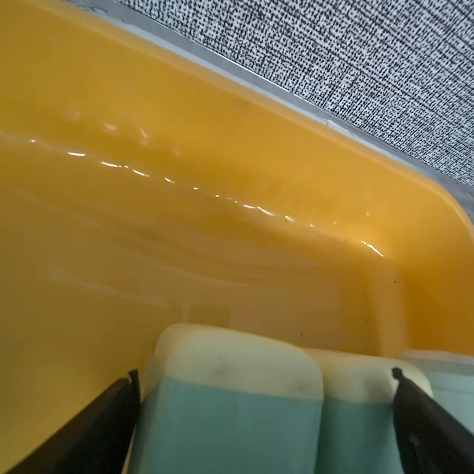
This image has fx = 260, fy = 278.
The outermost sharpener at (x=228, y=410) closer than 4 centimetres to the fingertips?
Yes
